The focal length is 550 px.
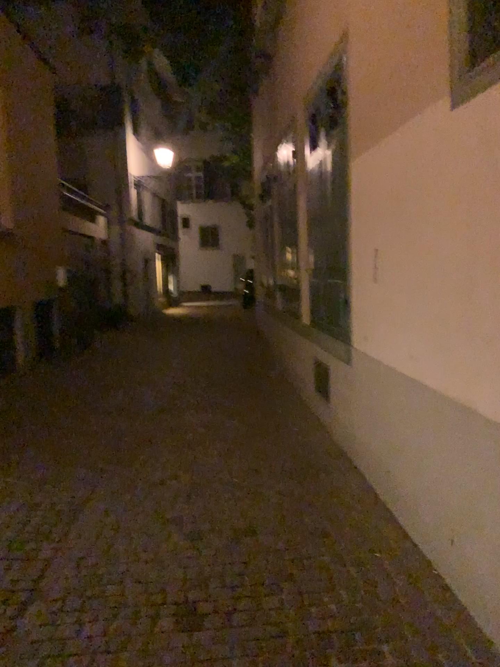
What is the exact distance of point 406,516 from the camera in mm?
2953

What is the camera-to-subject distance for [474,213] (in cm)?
206

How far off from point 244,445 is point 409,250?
2.42 m

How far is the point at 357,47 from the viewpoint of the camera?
3400 millimetres

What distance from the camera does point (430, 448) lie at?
8.39 ft

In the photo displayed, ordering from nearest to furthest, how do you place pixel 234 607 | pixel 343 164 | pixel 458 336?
pixel 458 336
pixel 234 607
pixel 343 164

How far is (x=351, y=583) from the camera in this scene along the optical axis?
257cm

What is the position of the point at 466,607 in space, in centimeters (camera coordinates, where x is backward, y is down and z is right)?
(-230, 116, 90)

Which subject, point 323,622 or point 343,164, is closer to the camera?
point 323,622

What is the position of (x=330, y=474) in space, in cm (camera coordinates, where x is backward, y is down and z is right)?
(-388, 104, 57)

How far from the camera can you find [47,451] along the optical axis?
4.55m

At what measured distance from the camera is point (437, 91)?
7.57 feet

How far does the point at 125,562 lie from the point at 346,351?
2.29 m

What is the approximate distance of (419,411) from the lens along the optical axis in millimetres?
2670

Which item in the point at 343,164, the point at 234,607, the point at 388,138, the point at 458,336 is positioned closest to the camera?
the point at 458,336

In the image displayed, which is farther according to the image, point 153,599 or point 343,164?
point 343,164

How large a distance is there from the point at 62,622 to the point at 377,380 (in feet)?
6.79

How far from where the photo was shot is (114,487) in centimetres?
384

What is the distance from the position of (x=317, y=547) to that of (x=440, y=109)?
7.18ft

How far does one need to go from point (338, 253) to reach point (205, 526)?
2243 millimetres

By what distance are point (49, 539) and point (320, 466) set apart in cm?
188

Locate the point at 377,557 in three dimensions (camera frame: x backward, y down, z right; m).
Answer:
(-2.77, 1.16, 0.64)
